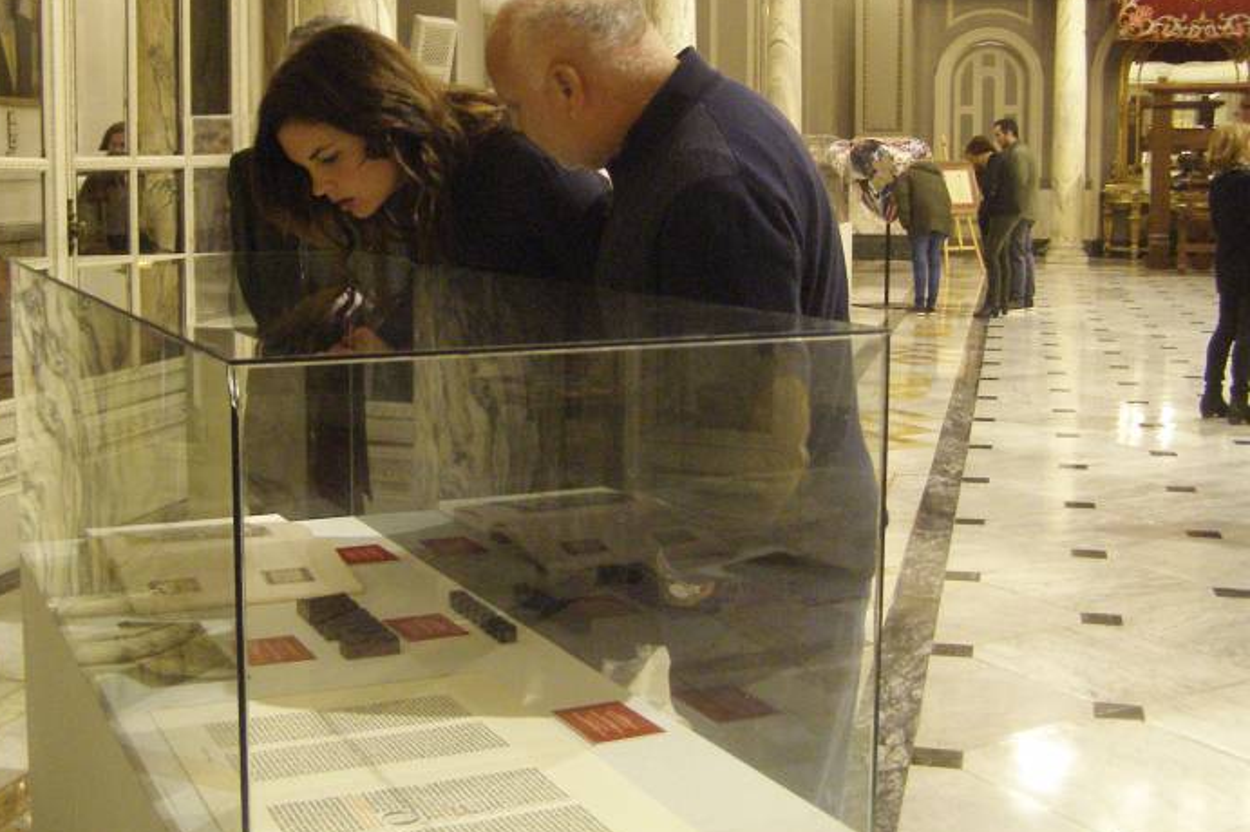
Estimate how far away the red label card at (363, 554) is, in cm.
141.0
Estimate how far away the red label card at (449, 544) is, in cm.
140.4
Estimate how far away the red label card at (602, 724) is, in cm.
138.0
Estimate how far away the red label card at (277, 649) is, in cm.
128.4
